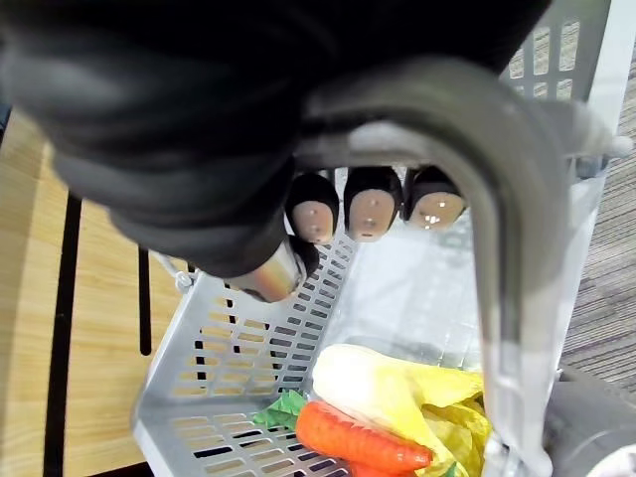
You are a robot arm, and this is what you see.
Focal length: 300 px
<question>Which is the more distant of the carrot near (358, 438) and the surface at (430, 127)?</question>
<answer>The carrot near (358, 438)</answer>
